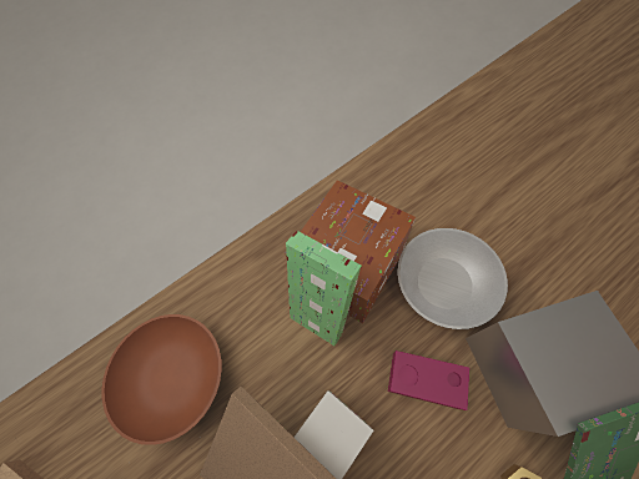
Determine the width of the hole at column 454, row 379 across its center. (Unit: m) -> approx. 0.014 m
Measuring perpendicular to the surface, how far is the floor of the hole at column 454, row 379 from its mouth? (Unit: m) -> approx. 0.005 m
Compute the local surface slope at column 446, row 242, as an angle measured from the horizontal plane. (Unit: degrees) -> approx. 50 degrees
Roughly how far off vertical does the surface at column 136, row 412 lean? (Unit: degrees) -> approx. 53 degrees
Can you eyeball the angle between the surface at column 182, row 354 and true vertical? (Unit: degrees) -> approx. 90 degrees
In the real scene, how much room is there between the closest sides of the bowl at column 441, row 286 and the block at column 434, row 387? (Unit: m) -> approx. 0.036 m
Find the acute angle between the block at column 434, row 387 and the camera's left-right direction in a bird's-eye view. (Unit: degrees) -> approx. 13 degrees
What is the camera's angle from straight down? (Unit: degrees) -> approx. 25 degrees
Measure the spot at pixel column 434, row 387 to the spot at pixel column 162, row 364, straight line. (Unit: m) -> approx. 0.315 m
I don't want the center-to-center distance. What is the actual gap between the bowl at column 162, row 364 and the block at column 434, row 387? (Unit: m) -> approx. 0.185 m
